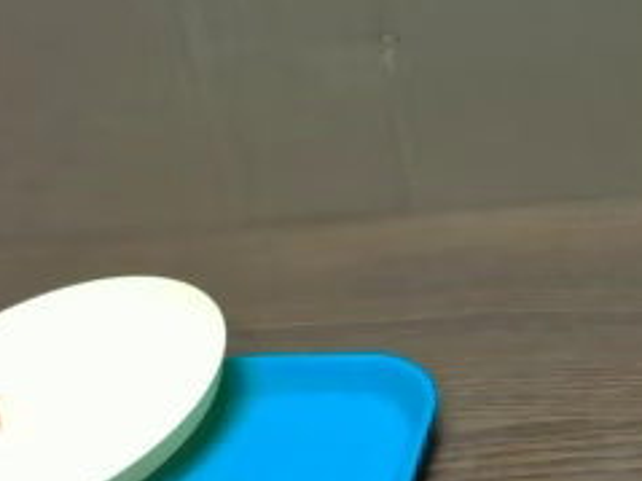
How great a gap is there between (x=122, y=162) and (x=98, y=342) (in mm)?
226

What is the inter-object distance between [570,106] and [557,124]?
1.6 cm

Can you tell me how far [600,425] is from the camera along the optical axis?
385 millimetres

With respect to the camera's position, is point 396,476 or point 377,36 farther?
point 377,36

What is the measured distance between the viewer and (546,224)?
583 millimetres

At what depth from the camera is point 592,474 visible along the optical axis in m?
0.358

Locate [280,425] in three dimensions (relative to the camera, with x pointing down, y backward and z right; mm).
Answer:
(91, -439, -18)

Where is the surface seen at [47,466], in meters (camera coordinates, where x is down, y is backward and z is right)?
(0.108, -0.442, -0.128)

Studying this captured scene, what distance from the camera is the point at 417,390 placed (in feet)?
1.389

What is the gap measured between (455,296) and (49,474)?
238mm

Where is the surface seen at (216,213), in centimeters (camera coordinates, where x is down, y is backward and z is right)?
(-2.1, -70.6, -7.9)

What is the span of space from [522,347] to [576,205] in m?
0.180

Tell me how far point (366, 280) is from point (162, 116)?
224mm

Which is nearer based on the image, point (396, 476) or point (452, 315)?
point (396, 476)

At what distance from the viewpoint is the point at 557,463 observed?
1.210 feet

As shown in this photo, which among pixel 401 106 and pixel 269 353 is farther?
pixel 401 106

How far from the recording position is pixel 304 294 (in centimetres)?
57.1

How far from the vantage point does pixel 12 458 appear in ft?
1.497

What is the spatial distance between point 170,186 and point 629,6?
0.373 metres

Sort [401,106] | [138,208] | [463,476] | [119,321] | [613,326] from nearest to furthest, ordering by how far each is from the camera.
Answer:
[463,476] < [613,326] < [119,321] < [401,106] < [138,208]

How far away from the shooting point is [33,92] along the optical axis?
0.713m

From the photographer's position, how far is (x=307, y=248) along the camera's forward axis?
0.632 m

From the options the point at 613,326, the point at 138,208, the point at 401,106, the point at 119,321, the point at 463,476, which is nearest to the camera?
the point at 463,476
